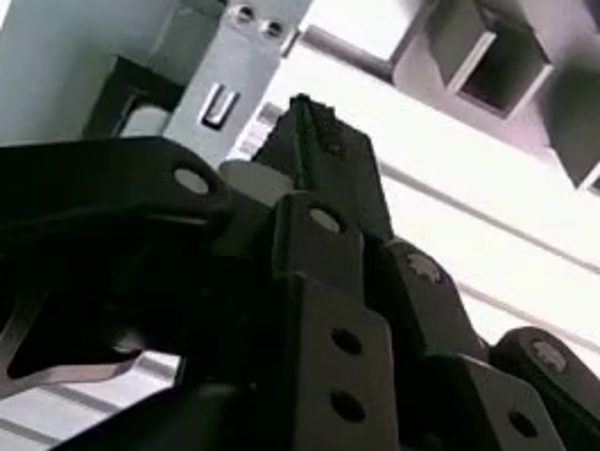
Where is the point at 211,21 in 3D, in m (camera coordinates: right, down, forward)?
(-0.020, -0.047, 0.205)

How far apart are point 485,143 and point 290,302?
1.036ft

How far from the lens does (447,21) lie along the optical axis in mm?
361

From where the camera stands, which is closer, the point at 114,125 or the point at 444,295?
the point at 444,295

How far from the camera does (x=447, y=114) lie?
1.269ft

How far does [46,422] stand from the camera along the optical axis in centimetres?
48.1

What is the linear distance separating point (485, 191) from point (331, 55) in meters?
0.10

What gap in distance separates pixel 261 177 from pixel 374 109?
25.6 centimetres

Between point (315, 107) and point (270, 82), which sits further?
point (270, 82)

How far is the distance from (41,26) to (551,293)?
1.019 ft

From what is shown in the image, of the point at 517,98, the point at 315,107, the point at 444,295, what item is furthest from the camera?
the point at 517,98

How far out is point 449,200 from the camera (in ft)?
1.36

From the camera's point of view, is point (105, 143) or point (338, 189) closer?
point (105, 143)

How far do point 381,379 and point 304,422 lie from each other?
1.5 cm

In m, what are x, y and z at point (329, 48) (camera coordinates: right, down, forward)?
(0.012, -0.074, 0.378)

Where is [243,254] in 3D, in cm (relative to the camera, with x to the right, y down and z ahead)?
(-0.8, 0.4, 11.8)

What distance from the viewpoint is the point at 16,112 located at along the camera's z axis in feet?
0.71

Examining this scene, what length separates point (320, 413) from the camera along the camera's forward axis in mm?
83

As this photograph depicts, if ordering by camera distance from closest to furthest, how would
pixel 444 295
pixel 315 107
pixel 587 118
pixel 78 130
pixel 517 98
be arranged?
pixel 444 295
pixel 315 107
pixel 78 130
pixel 517 98
pixel 587 118

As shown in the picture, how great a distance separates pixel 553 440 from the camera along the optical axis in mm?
97

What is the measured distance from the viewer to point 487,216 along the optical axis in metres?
0.42

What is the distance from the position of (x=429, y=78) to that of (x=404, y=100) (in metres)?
0.02

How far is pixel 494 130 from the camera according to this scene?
1.281 ft
